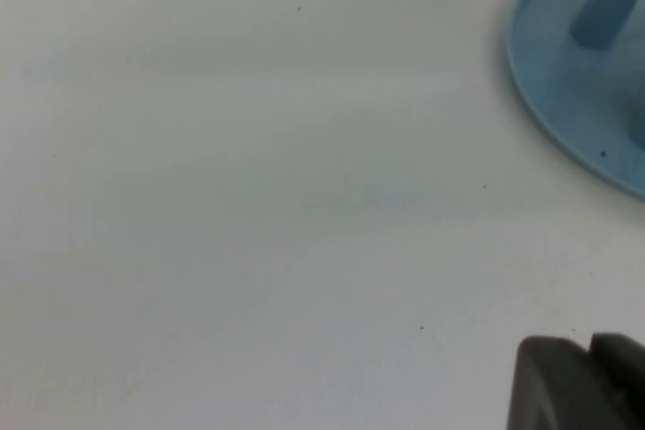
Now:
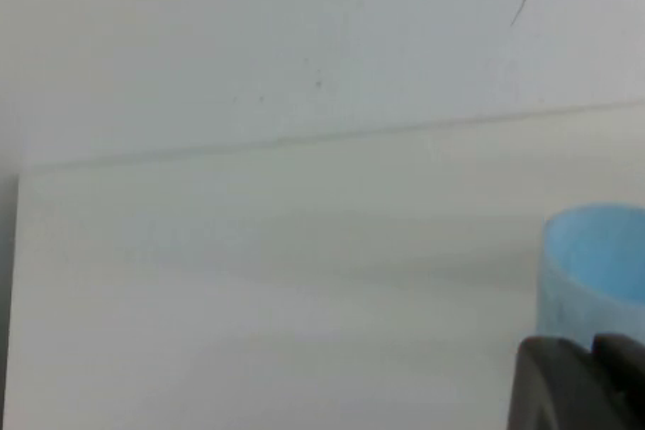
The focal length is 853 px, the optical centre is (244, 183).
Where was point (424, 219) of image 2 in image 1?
[275, 9]
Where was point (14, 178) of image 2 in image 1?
out of view
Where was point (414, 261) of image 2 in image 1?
[264, 65]
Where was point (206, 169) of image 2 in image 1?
out of view
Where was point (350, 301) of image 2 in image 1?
[194, 121]
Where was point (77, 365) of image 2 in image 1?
out of view
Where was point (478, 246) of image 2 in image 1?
[333, 40]
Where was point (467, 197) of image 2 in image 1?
out of view
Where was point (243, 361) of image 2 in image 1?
[75, 206]
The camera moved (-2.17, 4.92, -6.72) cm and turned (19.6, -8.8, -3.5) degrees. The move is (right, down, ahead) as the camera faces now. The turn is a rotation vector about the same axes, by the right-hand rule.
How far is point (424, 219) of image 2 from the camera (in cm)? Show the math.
Same point in image 1: (275, 9)
Lens distortion: small
With the camera's turn undone = (275, 9) rotated by (-19.6, 8.8, 3.5) degrees = (410, 310)
Disparity in y = 310 - 219 = 91 px
Pixels from centre = 310 - 183 = 127 px
Depth = (focal length * move down - pixels from centre * move ahead) / disparity = (853 * 4.92 - 127 * (-6.72)) / 91 = (4196.76 - (-853.44)) / 91 = 5050.2 / 91 = 55.5 cm
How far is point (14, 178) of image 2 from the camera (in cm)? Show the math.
Same point in image 1: out of view, so can't triangulate
Depth by eye ~ 59.6 cm
